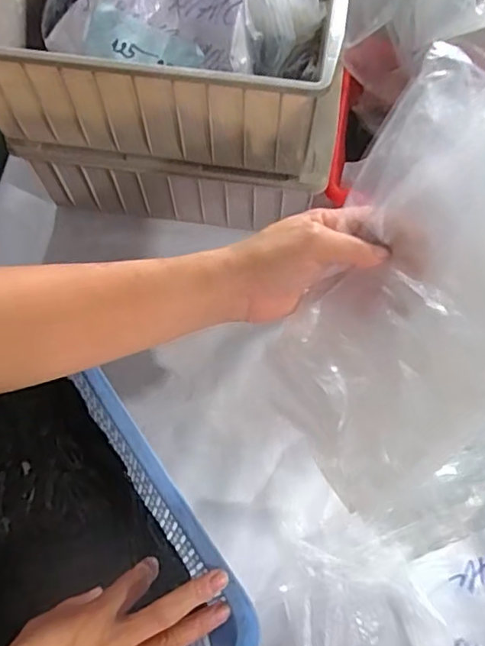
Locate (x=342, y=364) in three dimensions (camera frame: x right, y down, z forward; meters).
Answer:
(0.065, 0.027, 0.362)

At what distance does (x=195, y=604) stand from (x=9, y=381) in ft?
0.644

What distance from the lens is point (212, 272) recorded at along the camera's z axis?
0.348 m

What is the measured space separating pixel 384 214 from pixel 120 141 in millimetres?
259

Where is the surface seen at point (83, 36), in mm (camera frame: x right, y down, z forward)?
(-134, -244, 488)

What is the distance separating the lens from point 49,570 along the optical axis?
47.9cm

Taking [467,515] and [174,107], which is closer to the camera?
[174,107]

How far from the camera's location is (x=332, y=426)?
0.354m

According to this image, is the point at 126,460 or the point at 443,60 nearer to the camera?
the point at 443,60

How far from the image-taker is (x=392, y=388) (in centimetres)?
34.3

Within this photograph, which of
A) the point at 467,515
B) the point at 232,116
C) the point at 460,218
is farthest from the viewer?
the point at 467,515

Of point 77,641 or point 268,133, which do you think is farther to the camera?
point 268,133

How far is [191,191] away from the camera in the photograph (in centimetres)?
56.3

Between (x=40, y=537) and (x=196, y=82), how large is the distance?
387mm

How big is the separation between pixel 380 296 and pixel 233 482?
24.9 centimetres

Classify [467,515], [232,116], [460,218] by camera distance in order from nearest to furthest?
[460,218] < [232,116] < [467,515]

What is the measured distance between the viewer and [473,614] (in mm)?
468

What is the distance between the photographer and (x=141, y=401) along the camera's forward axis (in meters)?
0.558

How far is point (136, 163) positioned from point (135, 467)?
10.71 inches

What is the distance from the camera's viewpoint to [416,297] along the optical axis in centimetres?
35.7

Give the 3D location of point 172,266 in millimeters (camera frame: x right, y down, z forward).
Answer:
(-41, -35, 349)

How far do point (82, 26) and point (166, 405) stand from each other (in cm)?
34.4

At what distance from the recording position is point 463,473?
20.38 inches
